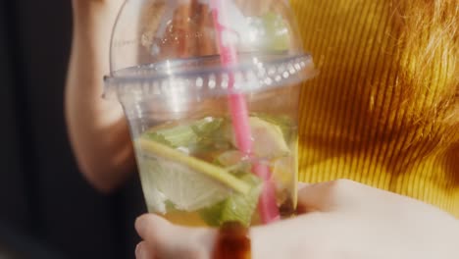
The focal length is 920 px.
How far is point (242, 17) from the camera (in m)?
0.445
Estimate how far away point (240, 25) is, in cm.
44.1
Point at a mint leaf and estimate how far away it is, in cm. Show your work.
Location: (234, 205)
Edges: (208, 224), (261, 187)
Size in pixels = sqrt((261 - 208)**2 + (224 - 187)**2) = 65 px
Real size ~ 2.9 cm
Depth = focal length * real size / size in pixels = 920 * 2.9 / 65 = 41.0 cm
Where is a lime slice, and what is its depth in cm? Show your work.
Location: (184, 178)
Edges: (139, 162), (244, 194)
Size in pixels = sqrt((244 - 139)**2 + (194 - 162)**2) = 110 px
Real size ~ 5.1 cm
Depth = focal length * real size / size in pixels = 920 * 5.1 / 110 = 42.7 cm
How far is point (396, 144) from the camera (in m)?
0.567
